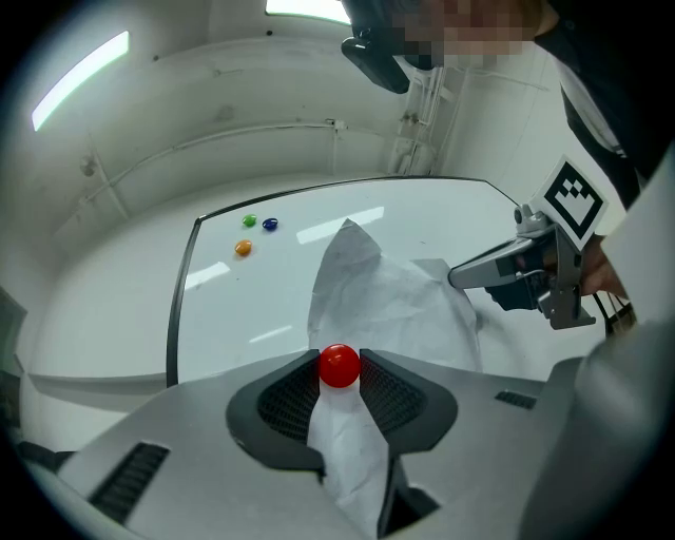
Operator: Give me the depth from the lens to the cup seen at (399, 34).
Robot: not found
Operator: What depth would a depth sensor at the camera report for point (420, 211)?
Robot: about 12.5 inches
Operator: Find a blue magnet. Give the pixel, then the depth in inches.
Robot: (271, 226), 10.4 inches
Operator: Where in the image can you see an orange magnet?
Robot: (244, 248)
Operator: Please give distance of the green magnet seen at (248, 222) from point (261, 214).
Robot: about 1.4 inches
